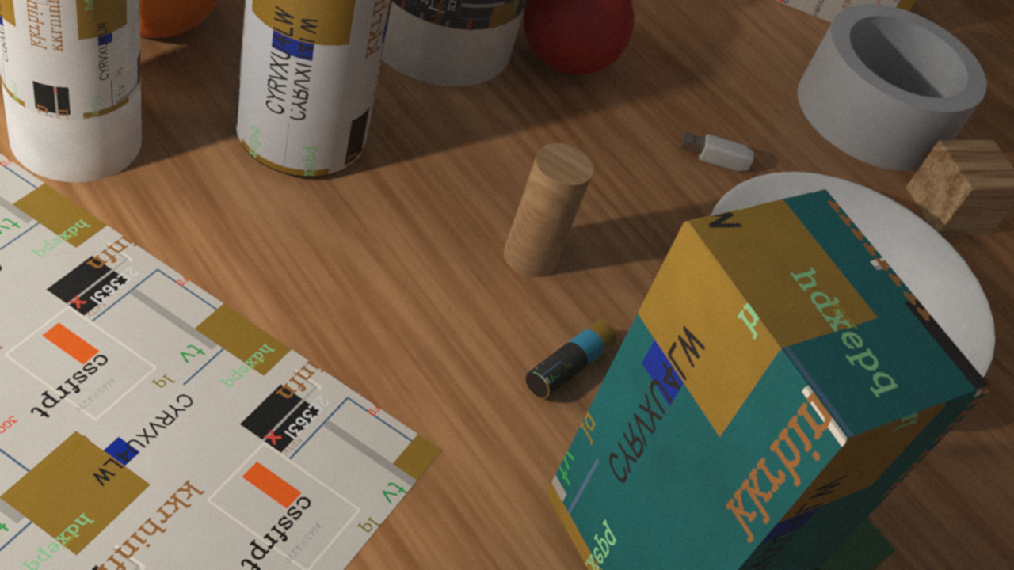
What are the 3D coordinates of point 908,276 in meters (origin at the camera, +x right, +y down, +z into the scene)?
(0.218, -0.005, 0.612)

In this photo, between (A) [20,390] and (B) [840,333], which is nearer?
(B) [840,333]

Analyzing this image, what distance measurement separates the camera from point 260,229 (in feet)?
1.765

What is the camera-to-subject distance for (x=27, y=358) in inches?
18.28

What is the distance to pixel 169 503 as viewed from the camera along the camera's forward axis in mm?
438

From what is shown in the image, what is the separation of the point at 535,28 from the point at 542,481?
279 mm

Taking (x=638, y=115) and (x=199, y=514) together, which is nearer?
(x=199, y=514)

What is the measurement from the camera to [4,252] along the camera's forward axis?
49.5 cm

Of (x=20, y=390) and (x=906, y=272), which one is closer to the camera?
(x=20, y=390)

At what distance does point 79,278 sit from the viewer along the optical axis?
0.496 meters

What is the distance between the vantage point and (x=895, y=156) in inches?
26.61

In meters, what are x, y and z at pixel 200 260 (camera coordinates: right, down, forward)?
(-0.141, -0.011, 0.518)

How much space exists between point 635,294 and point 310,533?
0.211 m

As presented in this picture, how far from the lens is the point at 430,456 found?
479 mm

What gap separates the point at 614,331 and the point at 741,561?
0.180m

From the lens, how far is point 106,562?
417 mm

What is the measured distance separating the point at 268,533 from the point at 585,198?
0.257m

